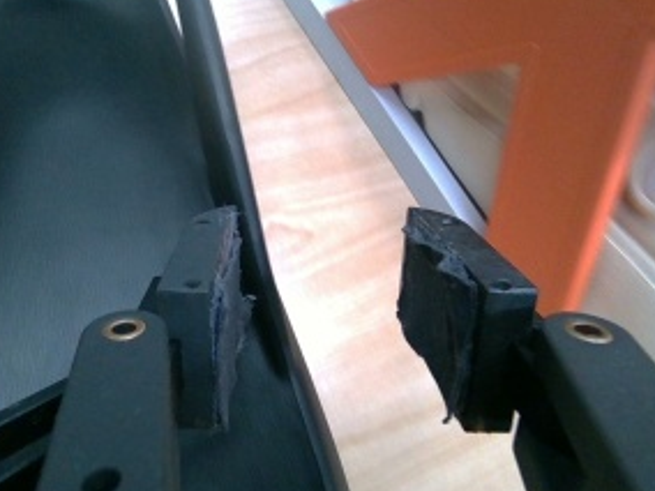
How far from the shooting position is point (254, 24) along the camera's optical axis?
0.647 feet

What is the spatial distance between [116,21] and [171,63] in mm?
25

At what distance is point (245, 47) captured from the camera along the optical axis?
19.0 centimetres

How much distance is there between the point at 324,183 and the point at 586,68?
8.2cm

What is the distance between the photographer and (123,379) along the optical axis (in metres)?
0.06

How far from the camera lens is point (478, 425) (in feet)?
0.28

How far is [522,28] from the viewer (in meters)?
0.14

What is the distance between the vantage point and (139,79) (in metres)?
0.16

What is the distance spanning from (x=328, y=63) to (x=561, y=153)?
0.327ft

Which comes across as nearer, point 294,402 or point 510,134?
point 294,402

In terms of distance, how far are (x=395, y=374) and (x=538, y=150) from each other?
75 mm

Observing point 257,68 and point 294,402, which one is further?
point 257,68

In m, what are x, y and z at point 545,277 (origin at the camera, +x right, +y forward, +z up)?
(0.063, 0.154, -0.009)

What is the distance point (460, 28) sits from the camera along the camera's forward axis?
149mm

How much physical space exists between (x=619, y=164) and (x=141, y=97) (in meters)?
0.14

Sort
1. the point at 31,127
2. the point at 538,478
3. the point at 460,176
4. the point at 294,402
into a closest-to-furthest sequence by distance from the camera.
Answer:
the point at 538,478
the point at 294,402
the point at 31,127
the point at 460,176

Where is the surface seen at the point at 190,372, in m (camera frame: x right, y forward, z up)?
(-0.022, 0.077, -0.020)

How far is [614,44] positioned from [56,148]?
0.494 ft

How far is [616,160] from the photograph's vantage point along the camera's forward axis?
0.424ft

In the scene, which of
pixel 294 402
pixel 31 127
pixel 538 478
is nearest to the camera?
pixel 538 478

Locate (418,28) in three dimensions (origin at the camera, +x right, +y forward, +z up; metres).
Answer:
(0.028, 0.161, 0.069)

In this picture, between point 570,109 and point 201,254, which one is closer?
point 201,254

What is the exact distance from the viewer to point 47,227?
131mm
